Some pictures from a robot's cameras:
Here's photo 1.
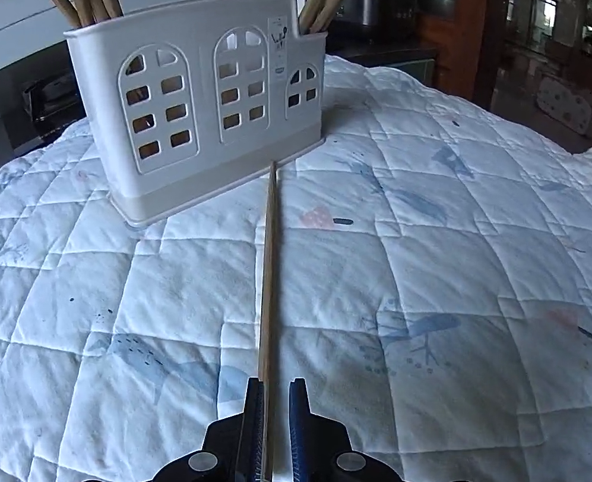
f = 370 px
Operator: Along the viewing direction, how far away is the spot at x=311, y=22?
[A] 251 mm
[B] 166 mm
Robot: A
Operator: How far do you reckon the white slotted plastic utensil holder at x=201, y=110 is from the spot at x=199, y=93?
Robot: 12 mm
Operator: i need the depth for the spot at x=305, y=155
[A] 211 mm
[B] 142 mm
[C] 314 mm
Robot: C
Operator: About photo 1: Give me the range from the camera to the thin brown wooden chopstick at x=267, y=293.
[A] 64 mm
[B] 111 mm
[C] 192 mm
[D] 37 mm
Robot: C
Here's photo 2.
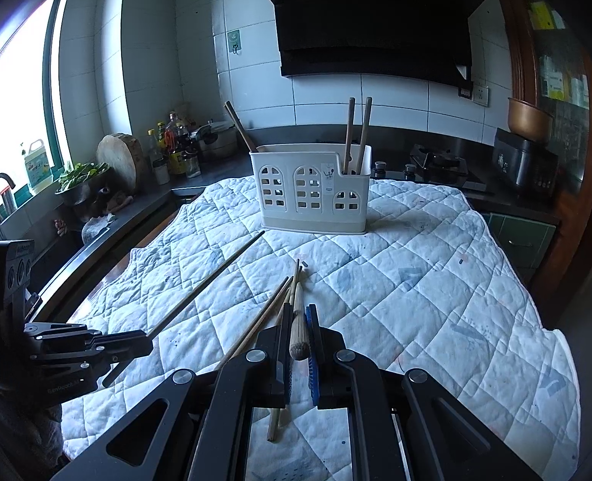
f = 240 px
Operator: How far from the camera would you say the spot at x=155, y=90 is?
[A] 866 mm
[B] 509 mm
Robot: A
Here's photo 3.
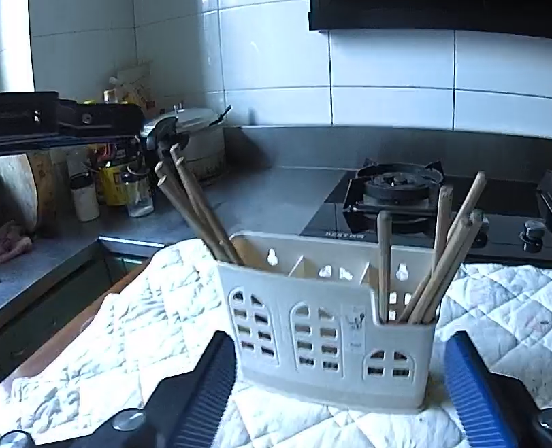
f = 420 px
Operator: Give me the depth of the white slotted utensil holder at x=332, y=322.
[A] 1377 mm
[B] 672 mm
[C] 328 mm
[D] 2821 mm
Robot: C
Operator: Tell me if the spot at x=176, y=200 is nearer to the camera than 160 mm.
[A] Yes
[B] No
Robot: B
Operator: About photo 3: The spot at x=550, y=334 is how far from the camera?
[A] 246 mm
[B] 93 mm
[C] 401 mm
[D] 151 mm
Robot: C
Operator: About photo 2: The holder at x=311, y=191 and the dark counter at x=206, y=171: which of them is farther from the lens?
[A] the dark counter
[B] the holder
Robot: A
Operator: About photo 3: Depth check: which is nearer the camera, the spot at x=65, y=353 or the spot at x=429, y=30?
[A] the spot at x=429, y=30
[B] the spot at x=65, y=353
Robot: B
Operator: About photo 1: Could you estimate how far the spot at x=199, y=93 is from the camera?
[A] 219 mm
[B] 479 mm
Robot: A
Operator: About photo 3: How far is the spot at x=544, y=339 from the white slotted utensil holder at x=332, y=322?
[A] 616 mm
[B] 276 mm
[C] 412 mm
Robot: B
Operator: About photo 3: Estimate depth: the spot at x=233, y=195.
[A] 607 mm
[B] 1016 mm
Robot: B
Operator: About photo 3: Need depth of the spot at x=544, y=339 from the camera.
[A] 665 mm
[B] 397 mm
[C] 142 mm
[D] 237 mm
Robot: B
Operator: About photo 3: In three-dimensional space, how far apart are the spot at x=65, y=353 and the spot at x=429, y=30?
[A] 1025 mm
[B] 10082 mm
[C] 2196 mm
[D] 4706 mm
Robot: A
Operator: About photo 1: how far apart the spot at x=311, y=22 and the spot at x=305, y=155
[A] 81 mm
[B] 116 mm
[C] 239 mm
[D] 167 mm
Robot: B
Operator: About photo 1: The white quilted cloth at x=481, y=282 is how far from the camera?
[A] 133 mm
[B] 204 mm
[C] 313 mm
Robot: B
